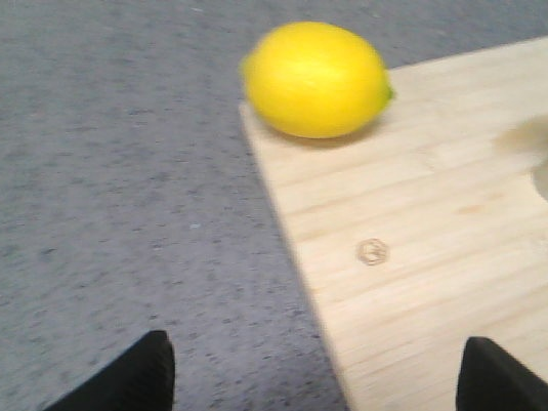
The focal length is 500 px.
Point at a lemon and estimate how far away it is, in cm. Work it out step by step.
Pixel: (315, 79)
Edge pixels: (248, 98), (381, 60)
Size in the image = √((381 − 248)² + (98 − 60)²) = 138 px
Real size ≈ 7.9 cm
Distance = focal length × real size ÷ size in the image = 500 × 7.9 ÷ 138 = 28.6 cm
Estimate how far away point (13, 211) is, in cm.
29.3
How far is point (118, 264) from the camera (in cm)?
28.0
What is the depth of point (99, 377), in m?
0.088
